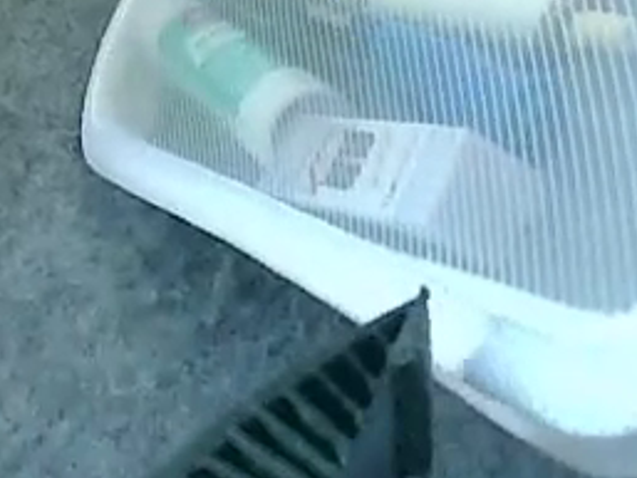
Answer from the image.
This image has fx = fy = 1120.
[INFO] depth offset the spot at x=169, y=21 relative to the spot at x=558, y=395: 143 millimeters.
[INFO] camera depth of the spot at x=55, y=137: 283 millimeters.
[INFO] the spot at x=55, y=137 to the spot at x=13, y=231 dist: 25 millimeters.
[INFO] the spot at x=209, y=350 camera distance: 245 millimeters.
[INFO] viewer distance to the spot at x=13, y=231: 277 millimeters.
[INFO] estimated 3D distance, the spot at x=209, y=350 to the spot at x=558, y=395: 132 millimeters.
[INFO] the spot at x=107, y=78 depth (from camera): 270 millimeters.
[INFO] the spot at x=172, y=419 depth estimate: 243 millimeters.
